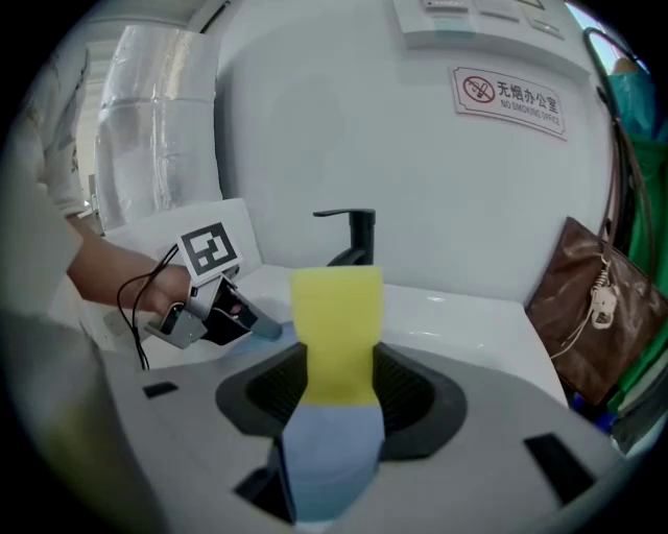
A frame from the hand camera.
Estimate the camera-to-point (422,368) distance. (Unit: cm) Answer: 6.2 centimeters.
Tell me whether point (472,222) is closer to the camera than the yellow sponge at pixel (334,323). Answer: Nope.
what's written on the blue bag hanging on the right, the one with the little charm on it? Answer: the bag with the charm is brown, not blue, and i can't see any writing on it.
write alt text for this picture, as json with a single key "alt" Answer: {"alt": "fisheye view of a gripper with a yellow piece in front of a white sink, with a black faucet, a no smoking office sign on the wall and a person's arm on the left"}
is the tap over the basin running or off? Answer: looks off, no water visible
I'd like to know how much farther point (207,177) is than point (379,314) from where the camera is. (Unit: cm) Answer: 25.1 centimeters.
